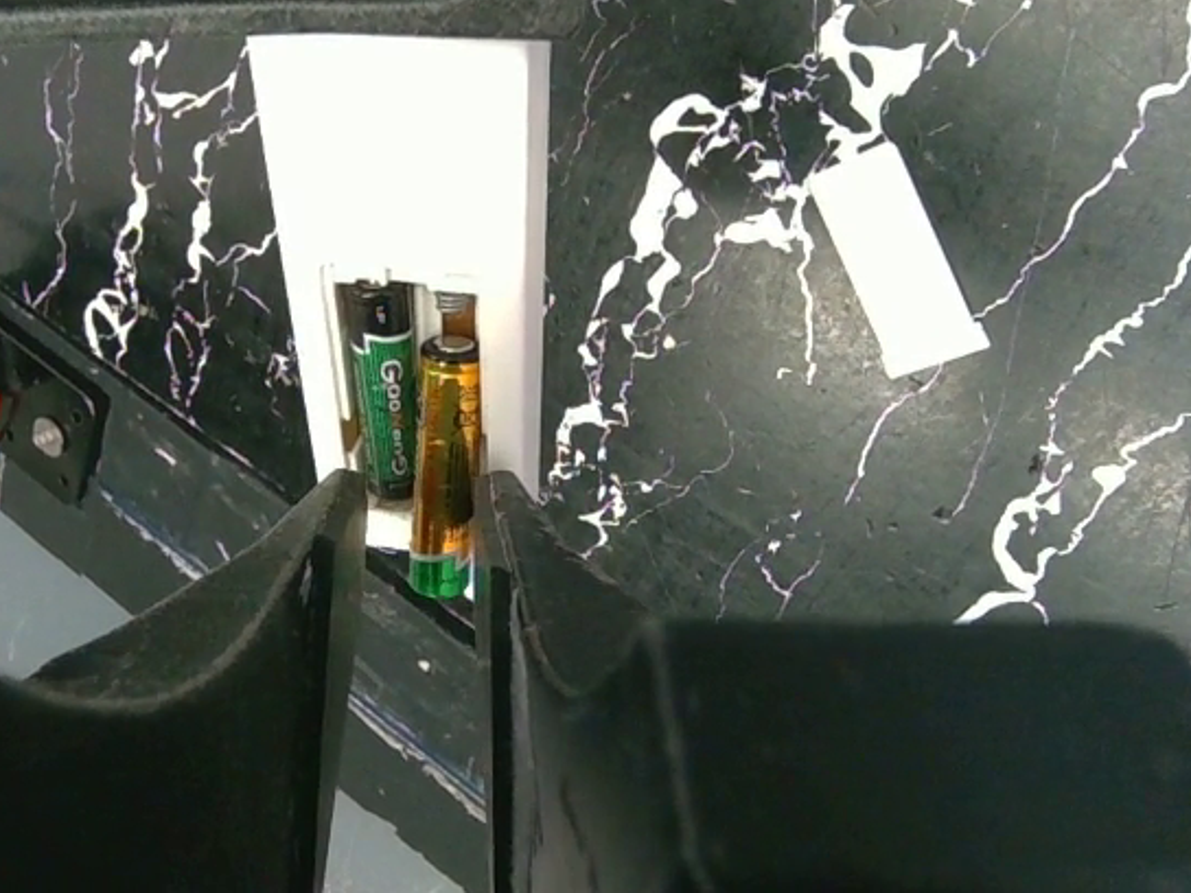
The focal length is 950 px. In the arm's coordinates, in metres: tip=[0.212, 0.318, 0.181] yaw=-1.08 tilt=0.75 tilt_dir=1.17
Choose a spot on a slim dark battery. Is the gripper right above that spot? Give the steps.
Slim dark battery: pixel (382, 325)
Spot straight below the gripper: (416, 488)
Offset right in the picture ≈ -0.001 m
Offset up in the picture ≈ 0.029 m
Picture right, in the arm's axes = (cos(yaw), sin(yaw)) = (cos(-1.08), sin(-1.08)) = (0.471, -0.882)
Picture up, in the arm's axes = (-sin(yaw), cos(yaw)) = (0.882, 0.471)
Move = offset right * picture right + offset up * picture up = -0.001 * (0.471, -0.882) + 0.029 * (0.882, 0.471) = (0.025, 0.015) m
New position = tip + move = (0.212, 0.318) + (0.025, 0.015) = (0.237, 0.333) m
Length of the move = sqrt(0.025^2 + 0.015^2) = 0.029 m
Lined up (within 0.02 m)? 0.029 >= 0.02, so no
